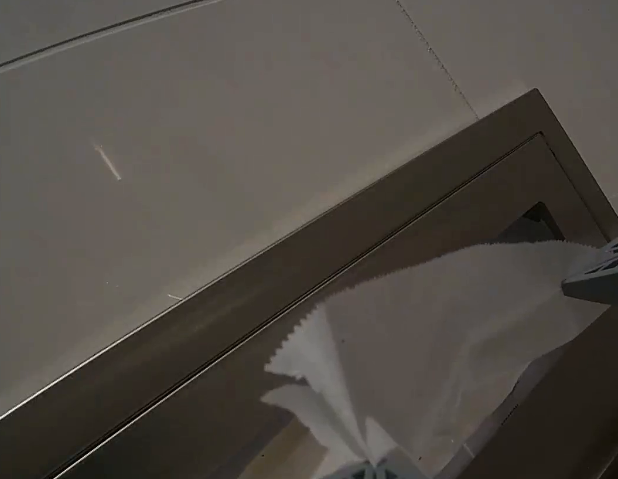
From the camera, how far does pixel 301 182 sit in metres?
0.274

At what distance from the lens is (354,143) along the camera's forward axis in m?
0.296

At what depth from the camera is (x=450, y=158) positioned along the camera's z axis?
312 mm

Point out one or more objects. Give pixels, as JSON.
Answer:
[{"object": "toilet seat cover", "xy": [448, 333]}]

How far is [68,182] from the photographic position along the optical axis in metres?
0.229

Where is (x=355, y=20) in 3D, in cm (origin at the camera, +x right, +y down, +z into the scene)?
(2.5, -12.3, 32.6)

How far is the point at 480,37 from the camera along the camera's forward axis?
371 mm

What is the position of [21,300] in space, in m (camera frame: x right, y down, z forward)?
(-0.104, 0.021, 0.206)

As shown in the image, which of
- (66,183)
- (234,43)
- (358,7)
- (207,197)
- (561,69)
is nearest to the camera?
(66,183)

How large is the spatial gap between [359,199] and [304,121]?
48 mm

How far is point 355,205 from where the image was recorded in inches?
10.81

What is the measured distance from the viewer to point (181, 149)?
0.254 meters

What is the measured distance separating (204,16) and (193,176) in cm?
8.6

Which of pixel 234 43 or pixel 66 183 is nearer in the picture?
pixel 66 183

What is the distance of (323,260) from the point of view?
0.845 ft

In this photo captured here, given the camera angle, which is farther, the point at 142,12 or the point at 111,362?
the point at 142,12

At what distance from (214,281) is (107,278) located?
4.0 centimetres

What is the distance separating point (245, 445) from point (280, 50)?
0.633 feet
